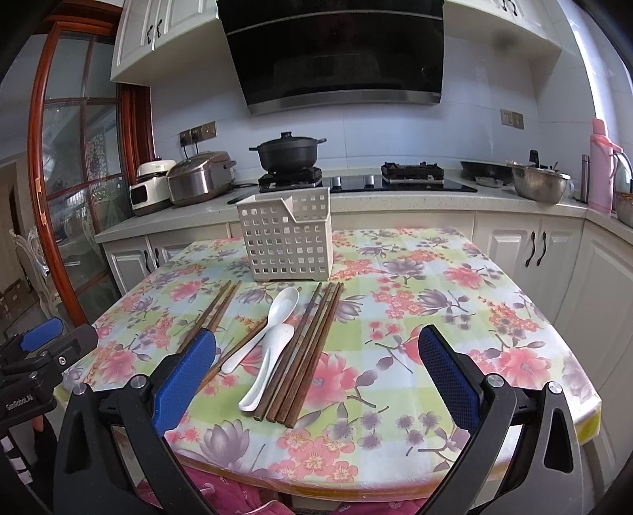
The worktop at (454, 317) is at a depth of 0.292 m.
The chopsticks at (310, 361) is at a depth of 0.255 m.
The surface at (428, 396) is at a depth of 0.193 m.
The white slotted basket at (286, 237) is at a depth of 0.394 m.
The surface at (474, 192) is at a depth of 0.616 m.
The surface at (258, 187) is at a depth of 1.035 m.
